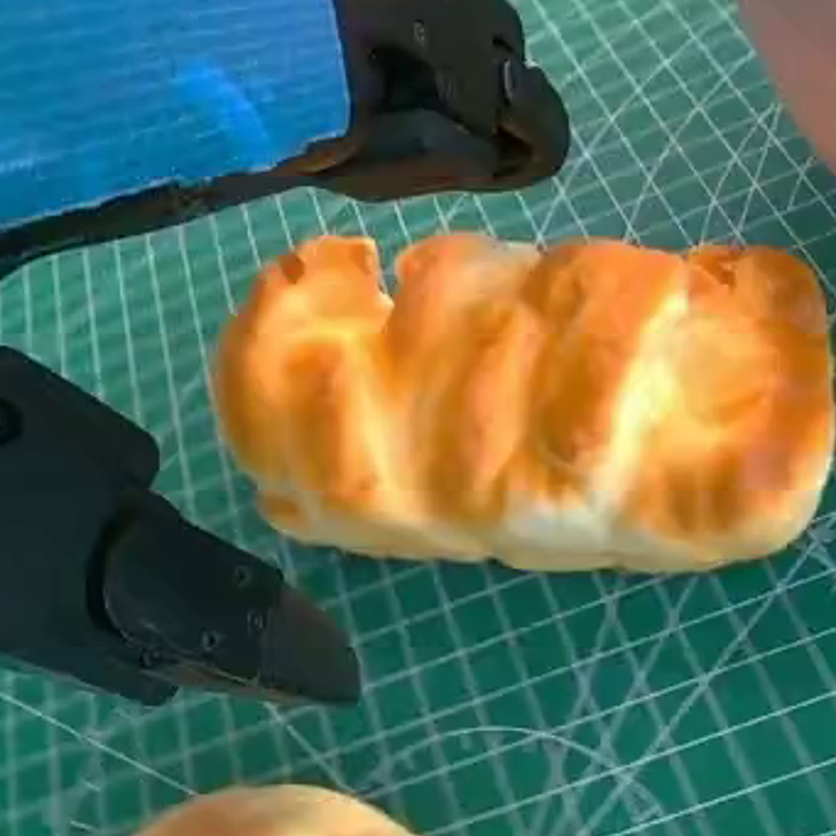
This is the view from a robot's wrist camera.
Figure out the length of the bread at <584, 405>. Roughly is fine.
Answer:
0.11 m
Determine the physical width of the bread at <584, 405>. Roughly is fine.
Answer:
0.06 m
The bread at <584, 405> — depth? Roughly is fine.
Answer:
0.15 m
